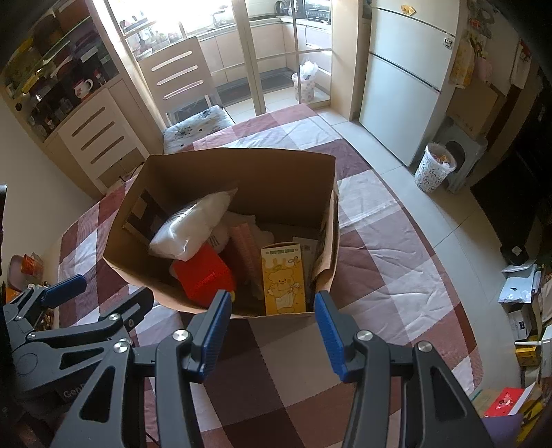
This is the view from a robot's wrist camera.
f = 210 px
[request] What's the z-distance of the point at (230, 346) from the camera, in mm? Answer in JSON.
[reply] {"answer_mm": 280}
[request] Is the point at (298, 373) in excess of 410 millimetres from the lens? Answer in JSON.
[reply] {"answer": false}
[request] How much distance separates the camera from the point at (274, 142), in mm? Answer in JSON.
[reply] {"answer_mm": 435}
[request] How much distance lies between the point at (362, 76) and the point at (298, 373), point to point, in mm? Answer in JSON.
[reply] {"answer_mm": 1723}
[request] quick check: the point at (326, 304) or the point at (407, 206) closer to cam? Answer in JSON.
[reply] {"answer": "point at (326, 304)"}
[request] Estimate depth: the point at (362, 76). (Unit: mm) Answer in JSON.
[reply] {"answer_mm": 1102}
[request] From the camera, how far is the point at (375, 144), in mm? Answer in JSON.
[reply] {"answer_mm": 1368}
